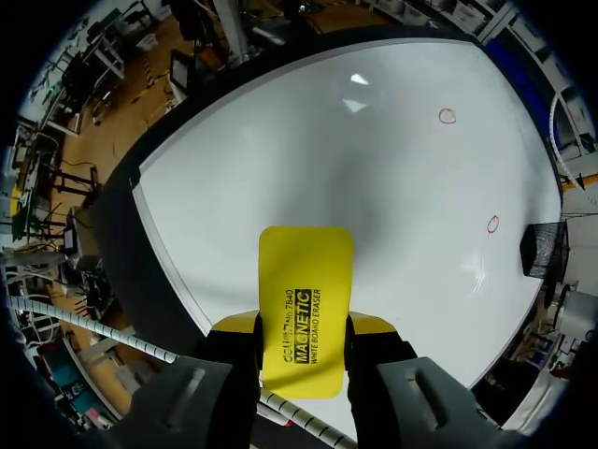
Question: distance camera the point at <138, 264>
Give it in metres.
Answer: 0.172

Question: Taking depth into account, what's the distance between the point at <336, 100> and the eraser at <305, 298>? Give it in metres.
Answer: 0.196

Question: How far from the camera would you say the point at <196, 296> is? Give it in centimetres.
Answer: 17.0

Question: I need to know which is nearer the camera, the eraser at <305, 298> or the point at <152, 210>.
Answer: eraser at <305, 298>

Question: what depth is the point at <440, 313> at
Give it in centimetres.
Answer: 17.0

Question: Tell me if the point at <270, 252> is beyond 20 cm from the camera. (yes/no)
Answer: no

